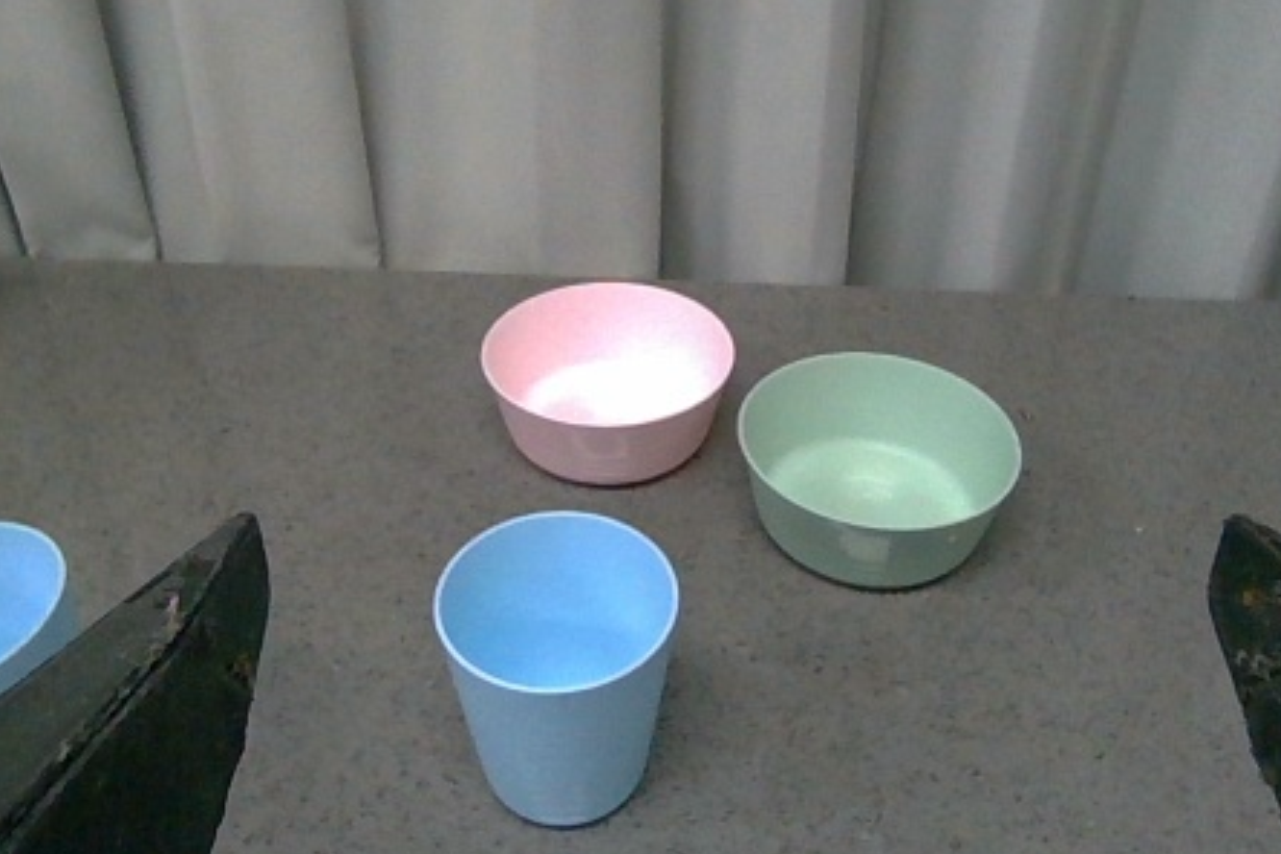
Q: Would you say the blue cup at 558,604 is wider than 20 centimeters?
A: No
Q: Depth of the blue cup at 558,604 from the viewer? [centimetres] Use a full sentence.
A: The camera is separated from the blue cup at 558,604 by 41.2 centimeters.
